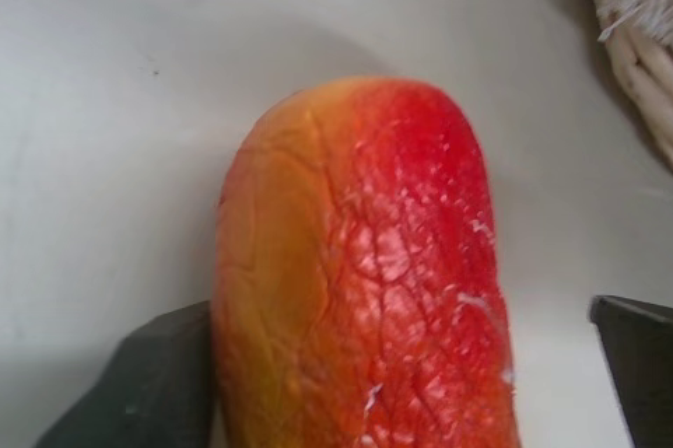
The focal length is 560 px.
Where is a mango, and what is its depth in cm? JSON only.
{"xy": [371, 359], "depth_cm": 6.7}
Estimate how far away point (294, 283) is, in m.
0.069
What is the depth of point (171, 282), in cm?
10.4
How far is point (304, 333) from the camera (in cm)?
6.8
